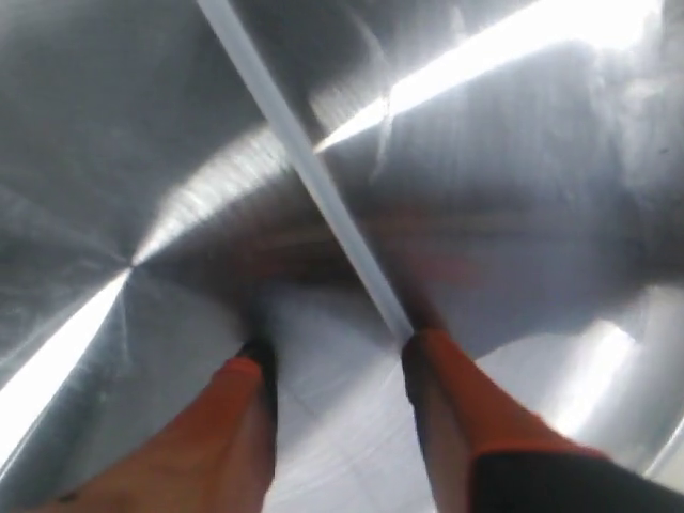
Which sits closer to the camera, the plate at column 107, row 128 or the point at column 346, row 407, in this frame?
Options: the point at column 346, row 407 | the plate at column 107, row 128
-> the plate at column 107, row 128
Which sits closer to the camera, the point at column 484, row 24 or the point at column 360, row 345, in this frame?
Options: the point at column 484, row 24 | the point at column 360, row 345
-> the point at column 484, row 24
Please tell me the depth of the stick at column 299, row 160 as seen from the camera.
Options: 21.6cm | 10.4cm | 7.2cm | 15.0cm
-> 10.4cm
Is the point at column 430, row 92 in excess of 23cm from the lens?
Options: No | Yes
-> No
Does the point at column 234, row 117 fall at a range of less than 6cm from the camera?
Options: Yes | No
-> No
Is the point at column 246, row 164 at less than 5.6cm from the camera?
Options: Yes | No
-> No
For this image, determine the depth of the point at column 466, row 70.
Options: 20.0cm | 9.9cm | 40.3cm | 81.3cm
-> 9.9cm
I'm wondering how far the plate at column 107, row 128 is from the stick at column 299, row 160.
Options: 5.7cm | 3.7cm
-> 3.7cm
